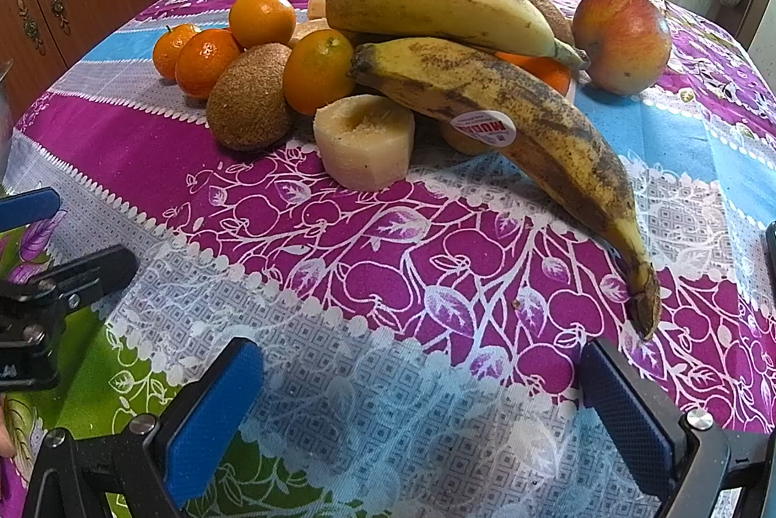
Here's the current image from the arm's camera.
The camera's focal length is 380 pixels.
1. If air were blown at the red apple at pixel (624, 34) from the photo's middle outward, which way would the red apple at pixel (624, 34) be pushed, right or left?
right
2. After trading the spots of the brown kiwi at pixel (248, 115) and the red apple at pixel (624, 34), which way would the red apple at pixel (624, 34) have moved in the picture, right or left?
left
3. With y pointing up, when moving the mouse from the red apple at pixel (624, 34) to the brown kiwi at pixel (248, 115), is the vertical offset positive or negative?
negative
